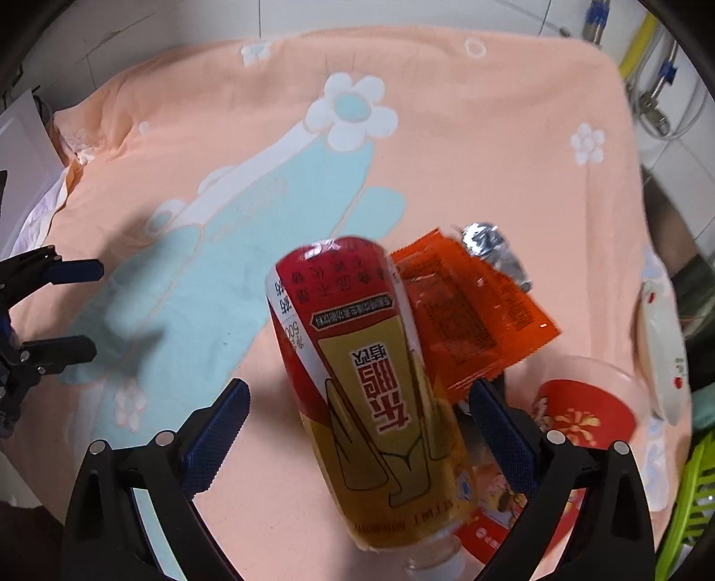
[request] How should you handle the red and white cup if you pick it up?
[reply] Grip it gently around its side so that you don't crush it.
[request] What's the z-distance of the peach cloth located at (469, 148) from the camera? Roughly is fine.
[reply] The depth of the peach cloth located at (469, 148) is 22 cm.
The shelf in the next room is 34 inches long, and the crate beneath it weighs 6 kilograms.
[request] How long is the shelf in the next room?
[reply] The shelf in the next room is 34 inches long.
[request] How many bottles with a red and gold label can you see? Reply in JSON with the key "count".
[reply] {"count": 1}
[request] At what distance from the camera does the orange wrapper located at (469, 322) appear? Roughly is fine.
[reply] Seen from the camera, the orange wrapper located at (469, 322) lies at a depth of 14 cm.
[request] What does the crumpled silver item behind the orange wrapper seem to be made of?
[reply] Metallic foil
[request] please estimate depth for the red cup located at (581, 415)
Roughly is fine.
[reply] The camera sees the red cup located at (581, 415) at a depth of 9 cm.
